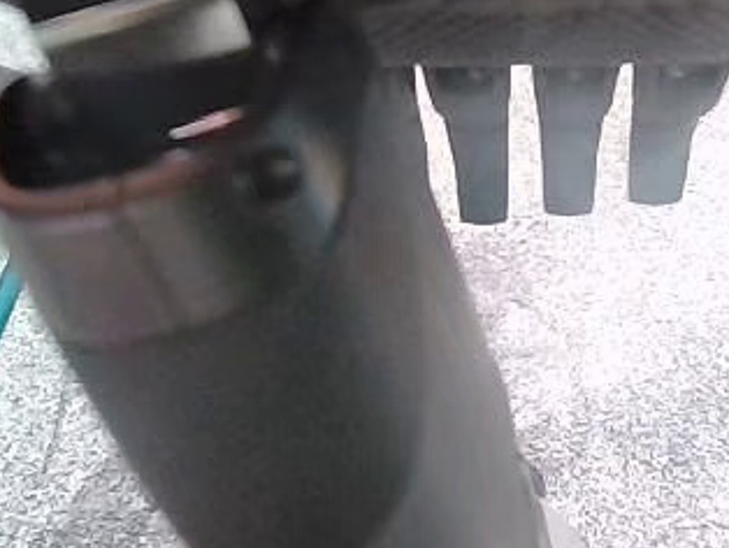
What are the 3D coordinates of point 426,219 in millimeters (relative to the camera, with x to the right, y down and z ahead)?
(6, -5, 68)

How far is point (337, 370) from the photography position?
6.4 centimetres

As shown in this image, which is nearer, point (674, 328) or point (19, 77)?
point (19, 77)

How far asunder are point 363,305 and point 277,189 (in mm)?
13

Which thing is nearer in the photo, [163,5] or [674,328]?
[163,5]

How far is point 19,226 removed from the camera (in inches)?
2.27

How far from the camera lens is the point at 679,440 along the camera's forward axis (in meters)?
0.54

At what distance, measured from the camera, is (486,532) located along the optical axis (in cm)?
8.0

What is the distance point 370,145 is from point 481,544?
0.05m

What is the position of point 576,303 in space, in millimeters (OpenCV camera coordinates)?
(174, 25, 559)

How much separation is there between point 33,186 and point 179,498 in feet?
0.10

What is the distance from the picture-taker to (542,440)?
55.1 centimetres

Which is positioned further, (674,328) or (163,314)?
(674,328)

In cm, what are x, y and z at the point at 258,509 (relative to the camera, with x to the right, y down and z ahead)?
(-1.0, 2.3, 7.1)

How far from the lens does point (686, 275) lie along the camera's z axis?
54.9cm

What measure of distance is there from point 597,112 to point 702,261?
0.51m

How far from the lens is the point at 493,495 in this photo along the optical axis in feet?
0.26

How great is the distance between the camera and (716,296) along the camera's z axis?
0.54m

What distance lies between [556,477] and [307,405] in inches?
20.85

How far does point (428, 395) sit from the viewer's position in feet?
0.23

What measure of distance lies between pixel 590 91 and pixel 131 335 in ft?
0.24
